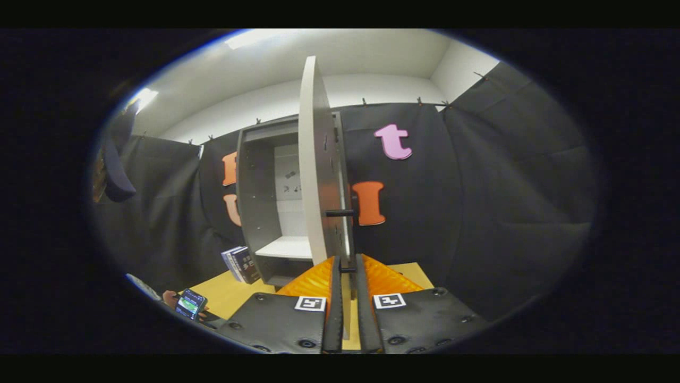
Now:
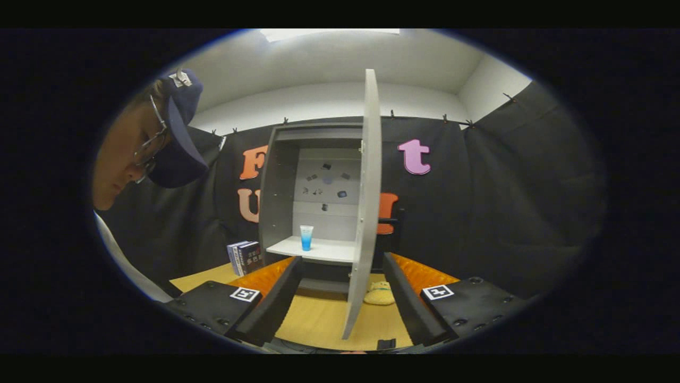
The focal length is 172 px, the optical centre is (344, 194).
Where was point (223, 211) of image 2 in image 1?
[215, 220]
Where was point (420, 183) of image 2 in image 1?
[403, 168]
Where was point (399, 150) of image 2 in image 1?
[376, 136]
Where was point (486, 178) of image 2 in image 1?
[471, 156]
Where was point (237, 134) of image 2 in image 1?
[214, 141]
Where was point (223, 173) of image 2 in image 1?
[206, 181]
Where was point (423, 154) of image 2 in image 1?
[401, 138]
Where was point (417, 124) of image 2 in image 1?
[391, 109]
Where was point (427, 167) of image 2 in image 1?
[409, 151]
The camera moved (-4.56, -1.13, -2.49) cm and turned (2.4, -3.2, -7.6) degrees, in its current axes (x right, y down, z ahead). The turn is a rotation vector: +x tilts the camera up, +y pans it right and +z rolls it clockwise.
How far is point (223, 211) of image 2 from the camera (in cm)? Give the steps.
Same point in image 1: (215, 220)
Lens distortion: too large to triangulate
Depth by eye ≈ 105.0 cm
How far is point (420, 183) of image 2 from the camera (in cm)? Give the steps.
Same point in image 1: (403, 168)
Lens distortion: small
Without the rotation = (403, 168) rotated by (-2.4, 3.2, 7.6) degrees = (416, 184)
Disparity in x = 416 - 420 = -4 px, too small to triangulate
Depth by eye ≈ 98.8 cm
